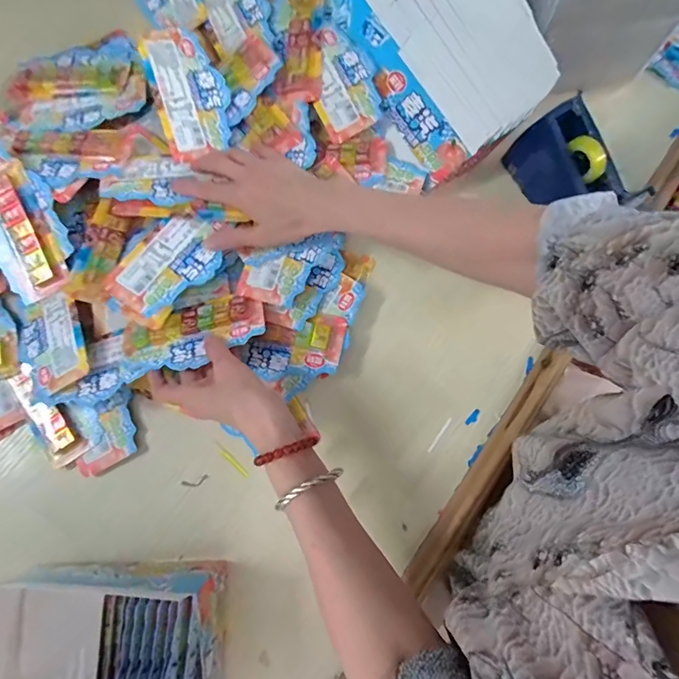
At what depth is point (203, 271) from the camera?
1.401ft

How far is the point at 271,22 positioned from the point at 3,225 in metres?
0.377

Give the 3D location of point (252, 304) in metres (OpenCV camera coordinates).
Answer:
(-0.088, -0.035, 0.433)

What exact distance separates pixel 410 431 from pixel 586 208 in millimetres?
260

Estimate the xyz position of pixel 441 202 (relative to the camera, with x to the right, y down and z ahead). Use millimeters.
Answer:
(91, -123, 382)

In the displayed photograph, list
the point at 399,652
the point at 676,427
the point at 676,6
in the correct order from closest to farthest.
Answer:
the point at 676,427
the point at 399,652
the point at 676,6

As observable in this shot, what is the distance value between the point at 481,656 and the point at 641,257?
0.848 ft

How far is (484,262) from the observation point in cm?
36.2

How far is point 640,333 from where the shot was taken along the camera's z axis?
9.86 inches

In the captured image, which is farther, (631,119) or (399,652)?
(631,119)

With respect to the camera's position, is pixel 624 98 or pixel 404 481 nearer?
pixel 404 481

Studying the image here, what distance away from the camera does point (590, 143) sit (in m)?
0.409

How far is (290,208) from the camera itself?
0.403 m

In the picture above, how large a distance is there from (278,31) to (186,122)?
0.538 feet

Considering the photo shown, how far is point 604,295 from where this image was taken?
29.4 centimetres

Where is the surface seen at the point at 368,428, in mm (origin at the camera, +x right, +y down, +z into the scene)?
(31, 94, 452)

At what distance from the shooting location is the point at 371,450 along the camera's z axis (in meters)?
0.446

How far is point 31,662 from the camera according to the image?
425mm

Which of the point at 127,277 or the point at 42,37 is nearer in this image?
the point at 127,277

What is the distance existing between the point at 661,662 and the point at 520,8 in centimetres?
52.8

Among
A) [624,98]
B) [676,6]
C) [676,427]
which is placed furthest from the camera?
[624,98]

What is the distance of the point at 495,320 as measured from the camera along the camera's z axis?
0.459 meters

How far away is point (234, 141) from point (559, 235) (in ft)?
1.175
